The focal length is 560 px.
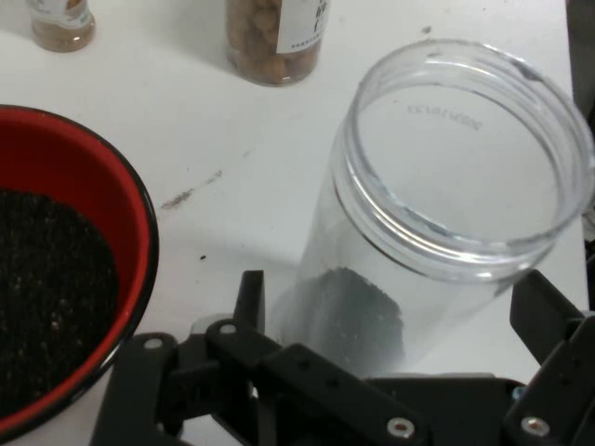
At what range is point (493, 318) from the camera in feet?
1.018

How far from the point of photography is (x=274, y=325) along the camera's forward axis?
0.968ft

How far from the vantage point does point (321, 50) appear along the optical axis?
1.277 ft

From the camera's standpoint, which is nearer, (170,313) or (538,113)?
(538,113)

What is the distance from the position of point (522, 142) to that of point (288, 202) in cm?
19.0

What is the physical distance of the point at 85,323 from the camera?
0.842 ft

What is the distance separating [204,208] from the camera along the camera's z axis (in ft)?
1.059

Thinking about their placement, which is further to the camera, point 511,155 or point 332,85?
point 332,85

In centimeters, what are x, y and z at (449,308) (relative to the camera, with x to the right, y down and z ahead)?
(4.3, 2.5, 16.0)

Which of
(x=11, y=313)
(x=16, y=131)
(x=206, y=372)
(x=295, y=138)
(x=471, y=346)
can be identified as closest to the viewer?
(x=206, y=372)

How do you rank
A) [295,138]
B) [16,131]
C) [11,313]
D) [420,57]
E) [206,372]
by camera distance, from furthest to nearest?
1. [295,138]
2. [16,131]
3. [11,313]
4. [420,57]
5. [206,372]

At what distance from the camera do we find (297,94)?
369mm

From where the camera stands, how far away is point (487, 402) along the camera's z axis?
0.109 m

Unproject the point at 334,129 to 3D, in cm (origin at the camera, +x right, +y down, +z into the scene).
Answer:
(2.3, -5.9, 35.9)

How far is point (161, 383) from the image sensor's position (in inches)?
4.53

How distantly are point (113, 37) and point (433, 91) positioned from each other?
0.936ft

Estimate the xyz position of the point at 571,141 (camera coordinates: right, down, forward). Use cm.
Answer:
(7.2, -2.1, 15.0)

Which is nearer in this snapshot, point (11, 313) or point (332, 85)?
point (11, 313)

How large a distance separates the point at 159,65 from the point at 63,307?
179mm

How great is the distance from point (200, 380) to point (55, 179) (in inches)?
7.70

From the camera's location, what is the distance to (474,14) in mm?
423

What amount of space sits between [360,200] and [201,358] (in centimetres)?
5.4

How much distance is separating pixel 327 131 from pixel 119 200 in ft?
0.485
